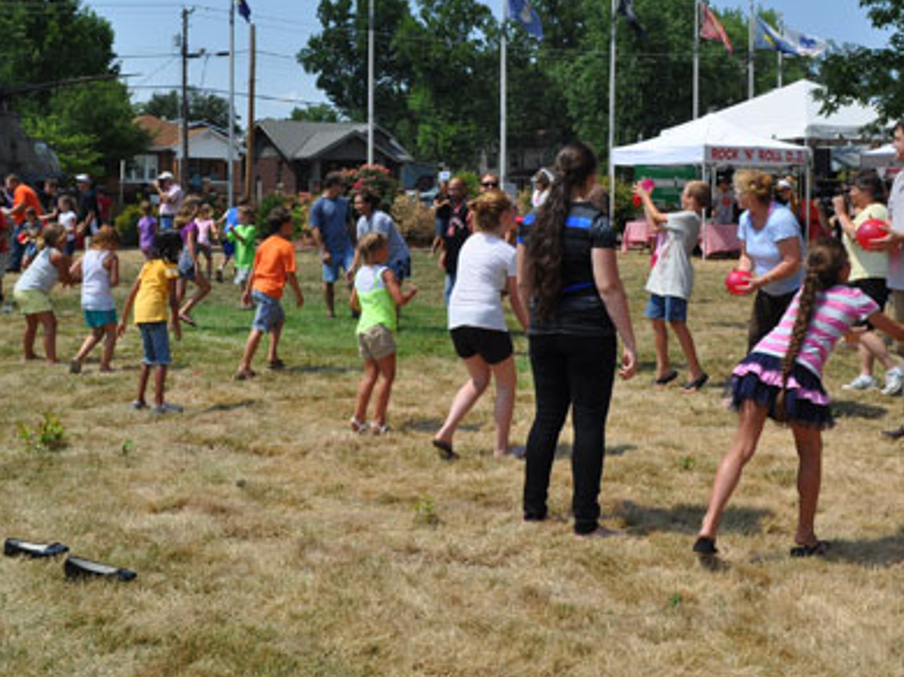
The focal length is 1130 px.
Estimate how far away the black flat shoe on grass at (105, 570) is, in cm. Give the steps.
Opposite edges: (63, 564), (136, 578)
True size ≈ 33.0 cm
Size in pixels = √((136 - 63)² + (578 - 564)²) = 74 px
Distance = focal length × true size / size in pixels = 1130 × 33.0 / 74 = 503.9 cm
